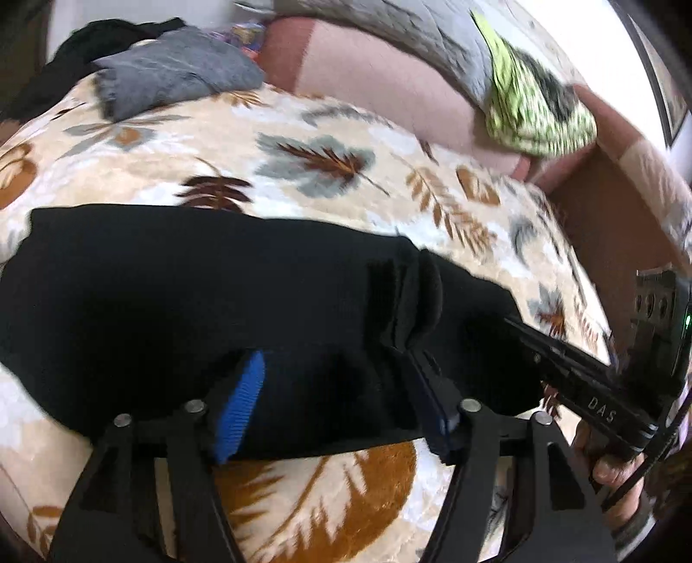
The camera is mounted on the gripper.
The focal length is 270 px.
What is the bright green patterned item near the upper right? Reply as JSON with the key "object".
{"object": "piece of cloth"}
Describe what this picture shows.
A black garment lies on a leaf-print sheet in front of a two-jawed gripper, with other cloth items piled in the background.
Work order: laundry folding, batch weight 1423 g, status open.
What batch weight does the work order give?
1423 g
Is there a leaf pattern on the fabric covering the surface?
Yes, there is.
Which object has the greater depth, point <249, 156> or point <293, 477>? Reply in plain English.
Point <249, 156>, it's more distant.
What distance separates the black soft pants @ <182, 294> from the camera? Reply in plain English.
Approximately 123 millimeters.
